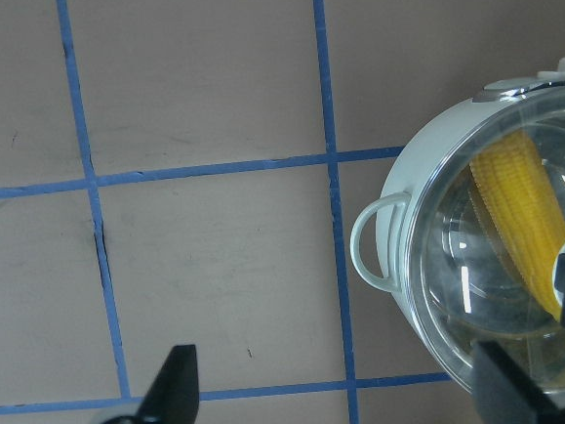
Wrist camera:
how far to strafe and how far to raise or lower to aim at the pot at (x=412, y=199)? right by 7.1 cm, up by 3.4 cm
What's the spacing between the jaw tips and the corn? 25.4 cm
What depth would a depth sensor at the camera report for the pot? 32.4 cm
